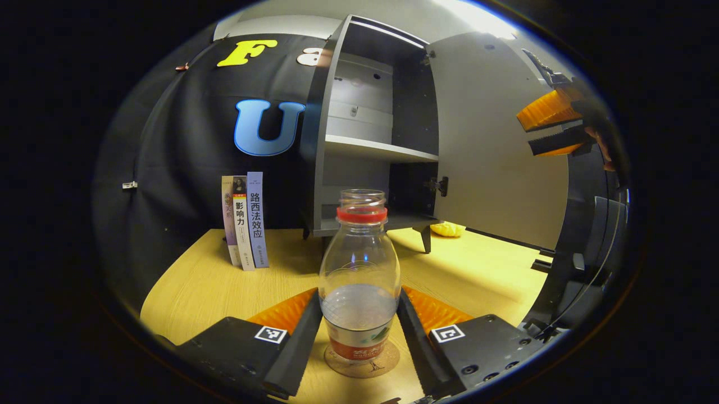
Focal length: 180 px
Operator: For this image, determine the depth of the bottle at (x=359, y=280). No need to be exact. Say it as you would aloud.
Robot: one hundred four millimetres
Operator: Distance to the point at (x=408, y=147) exceeds distance to the point at (x=469, y=101) by how much? No need to be exact. Say it as you would aloud.
Robot: two hundred seventy-one millimetres
Operator: Compare the depth of the point at (x=436, y=326) and the point at (x=252, y=224); which is closer to the camera?
Robot: the point at (x=436, y=326)
Operator: how far is it the bottle at (x=359, y=280) to the point at (x=233, y=250)
No need to be exact. Say it as you would aloud.
Robot: four hundred eight millimetres
Operator: Calculate the distance from the point at (x=252, y=224) to the point at (x=469, y=101). No need to be exact. Say it as you would aloud.
Robot: six hundred seventy millimetres
Operator: Which sits in front relative to the camera, the point at (x=233, y=250) or the point at (x=405, y=170)?
Robot: the point at (x=233, y=250)
Operator: Depth reading at the point at (x=410, y=256)? No need to be exact. Say it as you would aloud.
Robot: five hundred twenty-eight millimetres
Operator: Estimate the true distance between the point at (x=408, y=147) and the point at (x=436, y=326). No need to be exact. Say it as you would aloud.
Robot: six hundred fifty-three millimetres
